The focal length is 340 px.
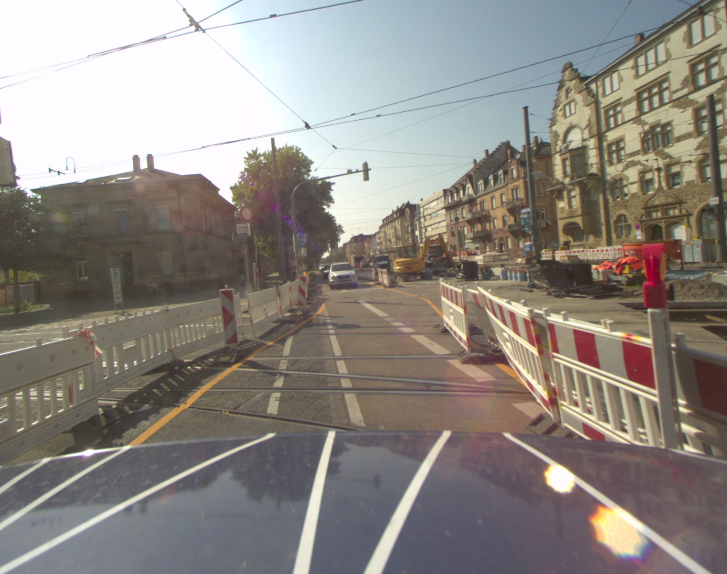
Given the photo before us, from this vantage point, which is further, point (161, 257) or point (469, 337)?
point (161, 257)

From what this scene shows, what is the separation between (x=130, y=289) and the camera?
28.4 metres

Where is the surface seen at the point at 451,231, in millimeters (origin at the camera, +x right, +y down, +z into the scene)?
(18618, -12318, 76010)

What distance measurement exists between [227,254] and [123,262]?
11.2m

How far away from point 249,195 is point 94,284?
17.8m

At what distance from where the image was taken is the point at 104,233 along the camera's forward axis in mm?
27058

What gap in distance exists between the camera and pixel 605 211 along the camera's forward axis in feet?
121

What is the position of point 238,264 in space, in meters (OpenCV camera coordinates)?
(-16.50, -2.92, 42.99)

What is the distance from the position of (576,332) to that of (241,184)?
4318 cm

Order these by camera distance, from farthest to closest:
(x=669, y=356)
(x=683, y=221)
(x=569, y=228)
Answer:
(x=569, y=228), (x=683, y=221), (x=669, y=356)

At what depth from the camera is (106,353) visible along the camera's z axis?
14.3ft

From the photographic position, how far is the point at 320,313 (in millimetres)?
12111

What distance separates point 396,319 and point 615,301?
6.33m

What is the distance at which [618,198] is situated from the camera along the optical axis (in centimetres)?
3576

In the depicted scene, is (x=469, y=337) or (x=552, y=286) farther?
(x=552, y=286)

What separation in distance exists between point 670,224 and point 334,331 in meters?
34.3

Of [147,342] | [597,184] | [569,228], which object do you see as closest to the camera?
[147,342]

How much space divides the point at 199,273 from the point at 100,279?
837cm

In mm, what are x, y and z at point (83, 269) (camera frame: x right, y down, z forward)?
(-24320, -1538, 27253)

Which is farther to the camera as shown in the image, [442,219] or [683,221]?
[442,219]

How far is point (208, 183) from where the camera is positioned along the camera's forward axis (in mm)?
34048

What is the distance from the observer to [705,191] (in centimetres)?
2831

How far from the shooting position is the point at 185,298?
22.7 m
